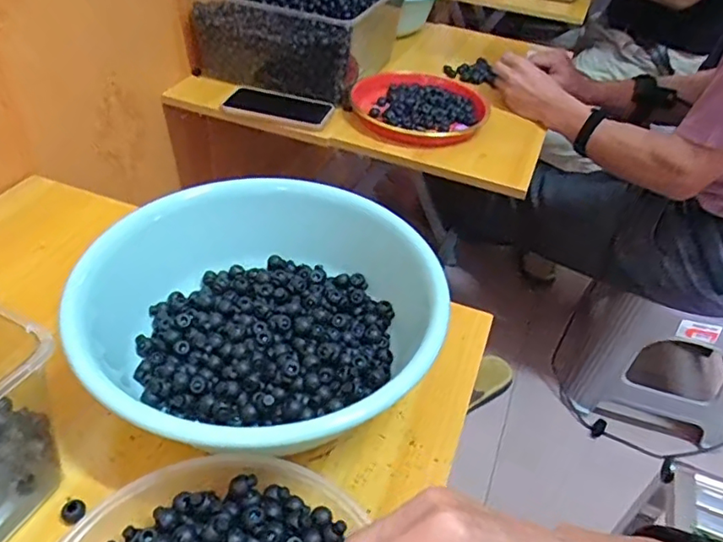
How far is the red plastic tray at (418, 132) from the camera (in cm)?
92.5
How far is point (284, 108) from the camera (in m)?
0.897
